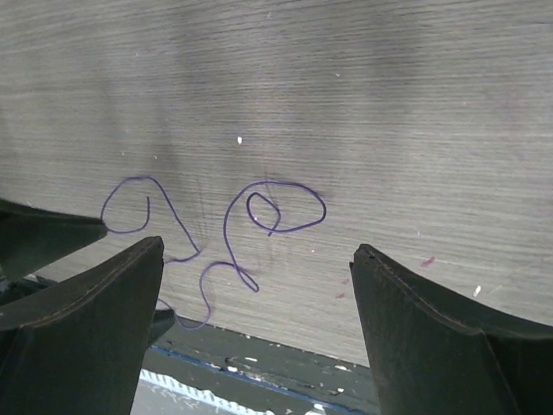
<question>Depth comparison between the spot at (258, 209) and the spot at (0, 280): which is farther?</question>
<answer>the spot at (258, 209)</answer>
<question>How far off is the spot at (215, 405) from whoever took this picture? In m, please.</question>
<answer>0.440 m</answer>
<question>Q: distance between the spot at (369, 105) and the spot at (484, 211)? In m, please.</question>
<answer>0.091 m</answer>
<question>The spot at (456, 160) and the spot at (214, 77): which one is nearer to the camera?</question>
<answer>the spot at (456, 160)</answer>
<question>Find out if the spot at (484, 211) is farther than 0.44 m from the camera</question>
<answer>no</answer>
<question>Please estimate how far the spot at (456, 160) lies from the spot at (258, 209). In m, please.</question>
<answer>0.138 m</answer>
